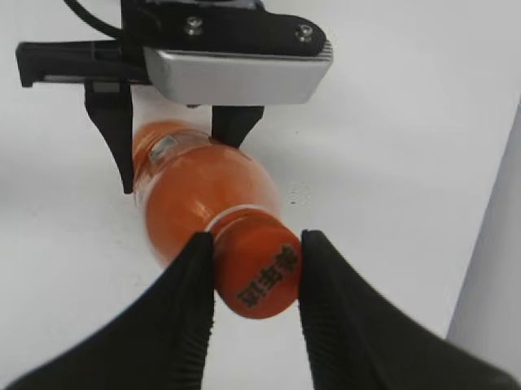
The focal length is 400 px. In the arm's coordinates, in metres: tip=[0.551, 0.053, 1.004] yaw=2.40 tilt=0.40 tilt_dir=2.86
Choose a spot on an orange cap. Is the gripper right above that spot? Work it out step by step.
Orange cap: pixel (261, 272)
Spot straight below the gripper: (258, 263)
Error right in the picture ≈ -0.002 m
Error up in the picture ≈ 0.001 m
Picture right, in the arm's axes = (cos(yaw), sin(yaw)) = (cos(2.40), sin(2.40)) = (-0.737, 0.675)
Picture up, in the arm's axes = (-sin(yaw), cos(yaw)) = (-0.675, -0.737)
Move = error right · picture right + error up · picture up = -0.002 · (-0.737, 0.675) + 0.001 · (-0.675, -0.737) = (0.001, -0.002) m
New position = tip + move = (0.551, 0.053) + (0.001, -0.002) = (0.552, 0.051) m
Distance to move = √(0.001² + (-0.002)²) = 0.002 m
Lined up (within 0.02 m)? 0.002 < 0.02, so yes
